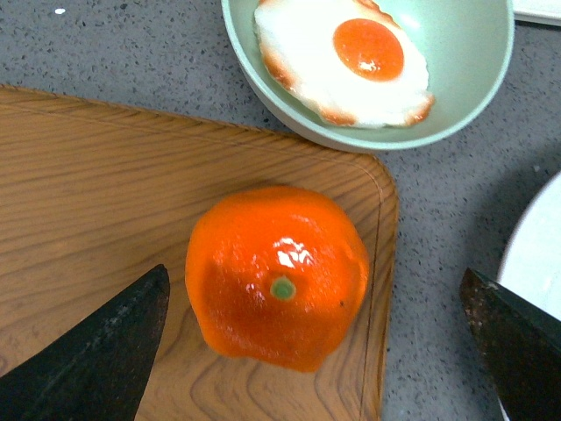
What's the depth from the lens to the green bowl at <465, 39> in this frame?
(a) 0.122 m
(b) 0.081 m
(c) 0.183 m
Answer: c
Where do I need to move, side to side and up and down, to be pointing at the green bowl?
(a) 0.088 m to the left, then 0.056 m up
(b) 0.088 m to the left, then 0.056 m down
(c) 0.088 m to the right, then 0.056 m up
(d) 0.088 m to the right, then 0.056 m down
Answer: c
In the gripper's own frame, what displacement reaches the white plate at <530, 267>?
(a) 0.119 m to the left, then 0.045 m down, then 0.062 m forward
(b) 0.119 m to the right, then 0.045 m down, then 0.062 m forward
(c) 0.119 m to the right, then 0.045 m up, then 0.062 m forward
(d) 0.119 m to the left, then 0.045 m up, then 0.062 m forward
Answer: b
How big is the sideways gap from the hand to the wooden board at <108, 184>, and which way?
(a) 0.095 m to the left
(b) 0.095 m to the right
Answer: a
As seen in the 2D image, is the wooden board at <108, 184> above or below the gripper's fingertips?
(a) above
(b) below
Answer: a
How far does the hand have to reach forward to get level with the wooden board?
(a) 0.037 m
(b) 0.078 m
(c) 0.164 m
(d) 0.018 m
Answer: b
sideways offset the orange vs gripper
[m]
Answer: 0.011 m to the left
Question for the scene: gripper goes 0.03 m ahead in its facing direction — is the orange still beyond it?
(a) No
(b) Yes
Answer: a
